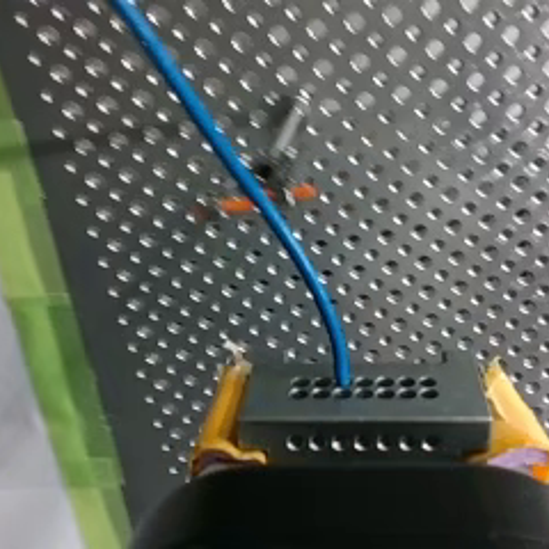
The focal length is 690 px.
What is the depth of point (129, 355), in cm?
44.7
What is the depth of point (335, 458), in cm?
11.3
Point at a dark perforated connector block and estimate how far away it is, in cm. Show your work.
Position in the image: (408, 417)
Endpoints: (243, 408), (488, 408)
Span in pixels = 488 − 243 = 245 px
Actual span ≈ 4.0 cm
Depth = focal length × actual span ÷ span in pixels = 690 × 4.0 ÷ 245 = 11.3 cm
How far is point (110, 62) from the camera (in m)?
0.370
